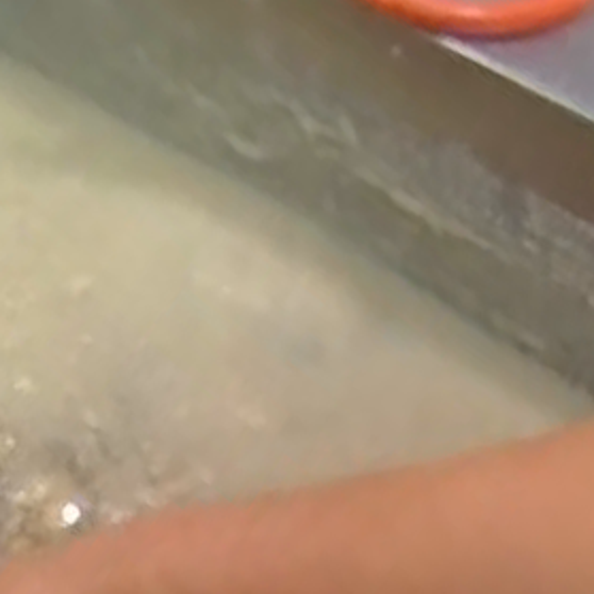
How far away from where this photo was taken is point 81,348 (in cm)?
51.0

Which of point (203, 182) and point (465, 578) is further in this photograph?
point (203, 182)

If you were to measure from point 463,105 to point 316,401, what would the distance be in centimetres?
13.1

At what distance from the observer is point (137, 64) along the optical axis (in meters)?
0.524

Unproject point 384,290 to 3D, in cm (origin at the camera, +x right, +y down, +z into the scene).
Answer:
(3.4, -0.3, 53.1)

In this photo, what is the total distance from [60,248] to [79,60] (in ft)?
0.258

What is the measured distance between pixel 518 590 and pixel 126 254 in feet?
0.868

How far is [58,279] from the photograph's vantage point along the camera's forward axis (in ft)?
1.715

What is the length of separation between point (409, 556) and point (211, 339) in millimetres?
204

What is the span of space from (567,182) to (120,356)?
0.596 ft

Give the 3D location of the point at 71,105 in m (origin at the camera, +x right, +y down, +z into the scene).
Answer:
(-0.093, -0.079, 0.557)

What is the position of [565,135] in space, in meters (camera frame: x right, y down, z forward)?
(0.081, -0.049, 0.411)

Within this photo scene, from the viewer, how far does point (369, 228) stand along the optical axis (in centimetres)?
51.9

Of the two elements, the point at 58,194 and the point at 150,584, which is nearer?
the point at 150,584

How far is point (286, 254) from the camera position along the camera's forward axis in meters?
0.531

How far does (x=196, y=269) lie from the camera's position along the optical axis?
1.724 feet

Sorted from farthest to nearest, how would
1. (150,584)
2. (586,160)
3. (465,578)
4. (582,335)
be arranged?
(582,335), (586,160), (150,584), (465,578)

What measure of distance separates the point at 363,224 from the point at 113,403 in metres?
0.116

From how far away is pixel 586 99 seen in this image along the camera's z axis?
40.2 cm

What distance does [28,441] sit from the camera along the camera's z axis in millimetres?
492

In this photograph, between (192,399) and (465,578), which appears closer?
(465,578)

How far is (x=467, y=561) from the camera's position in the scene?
1.024 feet

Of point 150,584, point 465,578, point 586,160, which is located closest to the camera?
point 465,578
